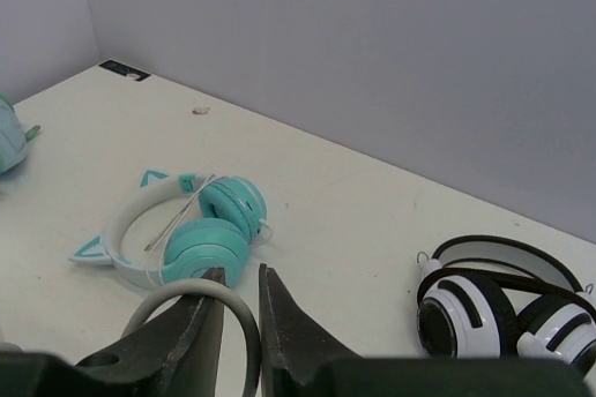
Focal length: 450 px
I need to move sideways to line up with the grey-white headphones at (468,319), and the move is one hundred eighty-three millimetres to the right.
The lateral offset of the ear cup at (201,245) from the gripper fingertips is fifty-two millimetres to the left.
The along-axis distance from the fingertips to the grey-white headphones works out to one hundred one millimetres.
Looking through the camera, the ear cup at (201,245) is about four hundred forty-eight millimetres away.
